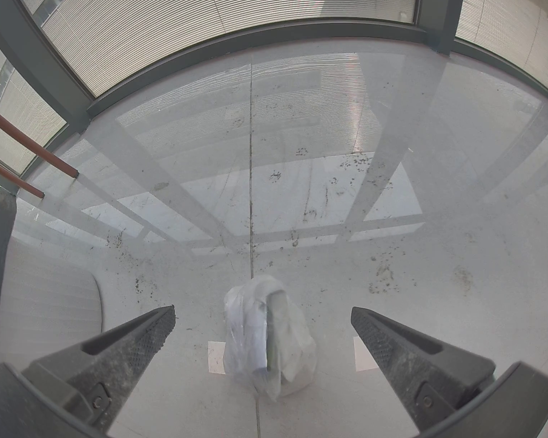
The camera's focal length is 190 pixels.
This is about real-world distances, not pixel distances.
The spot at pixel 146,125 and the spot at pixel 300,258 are 0.470 m apart.
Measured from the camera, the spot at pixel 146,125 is 0.367 m away.
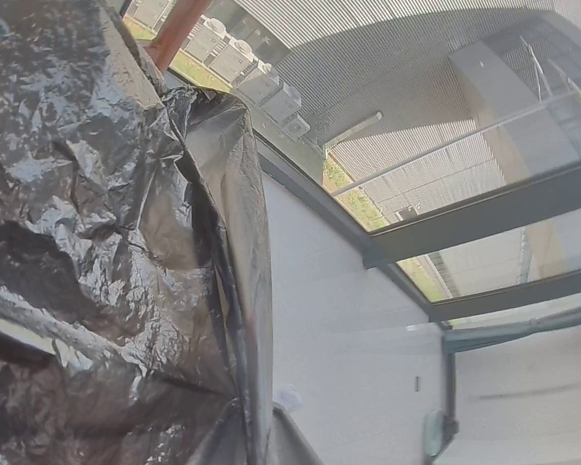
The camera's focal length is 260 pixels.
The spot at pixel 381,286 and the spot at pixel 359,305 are 0.355 m apart.
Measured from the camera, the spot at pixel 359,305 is 1.222 m away.
